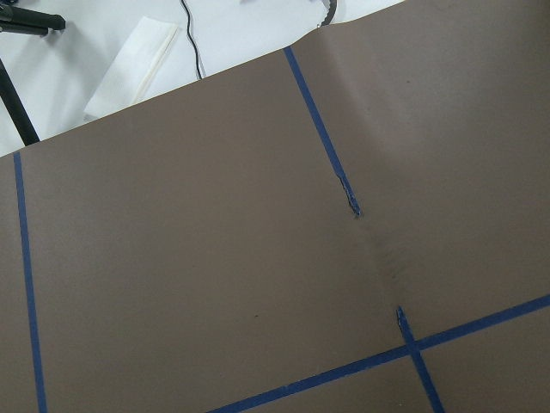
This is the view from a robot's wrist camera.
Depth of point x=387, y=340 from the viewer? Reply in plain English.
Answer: In this image, the depth of point x=387, y=340 is roughly 40.9 cm.
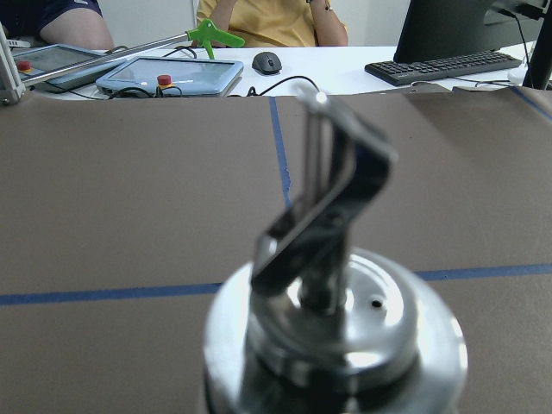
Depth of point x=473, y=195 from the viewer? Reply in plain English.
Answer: In this image, the depth of point x=473, y=195 is roughly 41.4 cm.
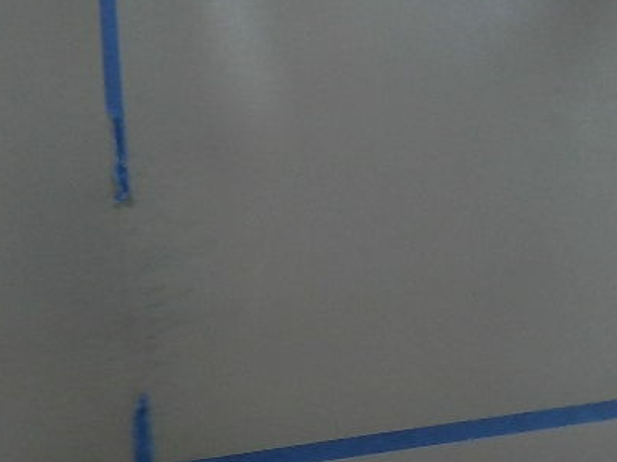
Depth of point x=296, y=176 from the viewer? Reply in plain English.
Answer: In this image, the depth of point x=296, y=176 is roughly 41.8 cm.
